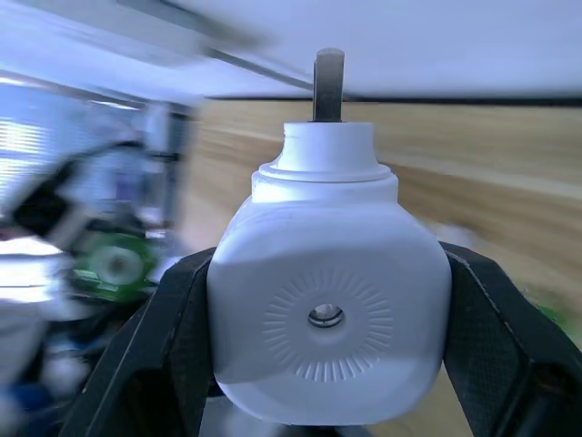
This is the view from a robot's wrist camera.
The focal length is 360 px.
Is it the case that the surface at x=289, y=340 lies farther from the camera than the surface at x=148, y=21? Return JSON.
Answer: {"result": false}
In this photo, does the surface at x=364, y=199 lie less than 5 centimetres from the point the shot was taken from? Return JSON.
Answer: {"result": false}
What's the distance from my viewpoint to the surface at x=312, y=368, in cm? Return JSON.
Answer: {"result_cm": 8.4}
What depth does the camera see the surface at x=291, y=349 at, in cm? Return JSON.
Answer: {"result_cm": 8.3}
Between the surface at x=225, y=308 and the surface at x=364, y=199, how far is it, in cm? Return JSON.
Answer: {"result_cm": 3.9}
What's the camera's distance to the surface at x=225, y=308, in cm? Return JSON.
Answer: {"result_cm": 7.7}
